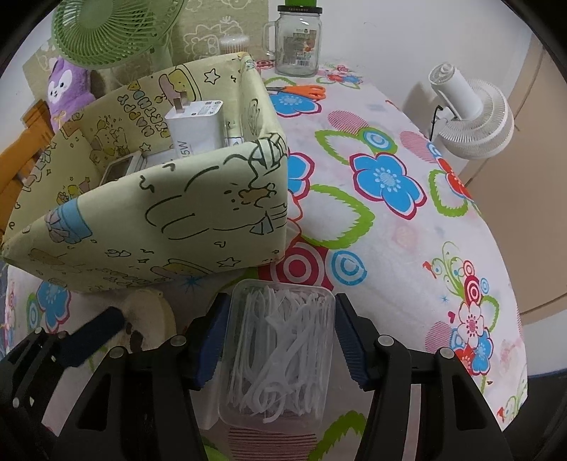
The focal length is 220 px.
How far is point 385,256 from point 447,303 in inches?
2.81

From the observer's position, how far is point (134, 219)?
0.070 metres

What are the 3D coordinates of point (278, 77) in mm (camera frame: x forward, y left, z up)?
(298, 6, 284)

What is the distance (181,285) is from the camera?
5.65 inches

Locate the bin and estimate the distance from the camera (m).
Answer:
(152, 227), 0.077 m

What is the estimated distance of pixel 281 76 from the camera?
0.988 ft

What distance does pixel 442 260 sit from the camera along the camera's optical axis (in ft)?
0.501

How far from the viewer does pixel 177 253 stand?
3.97 inches

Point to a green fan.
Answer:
(113, 32)

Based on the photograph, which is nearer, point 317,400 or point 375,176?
point 317,400

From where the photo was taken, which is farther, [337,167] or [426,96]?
[426,96]

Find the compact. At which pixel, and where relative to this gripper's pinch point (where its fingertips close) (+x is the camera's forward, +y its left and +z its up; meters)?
(149, 319), offset (-0.022, 0.080, -0.009)

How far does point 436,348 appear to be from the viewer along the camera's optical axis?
0.398 ft

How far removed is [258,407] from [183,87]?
0.240 meters

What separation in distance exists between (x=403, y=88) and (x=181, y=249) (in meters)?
0.739

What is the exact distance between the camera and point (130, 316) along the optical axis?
4.36 inches

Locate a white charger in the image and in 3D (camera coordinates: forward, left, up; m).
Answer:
(197, 124), at (0.142, 0.066, 0.092)

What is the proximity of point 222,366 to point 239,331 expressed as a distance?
0.024 meters

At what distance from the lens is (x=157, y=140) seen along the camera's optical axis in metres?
0.177

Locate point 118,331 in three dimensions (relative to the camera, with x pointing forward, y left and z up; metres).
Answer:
(0.107, 0.109, -0.059)

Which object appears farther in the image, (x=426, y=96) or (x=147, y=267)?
(x=426, y=96)
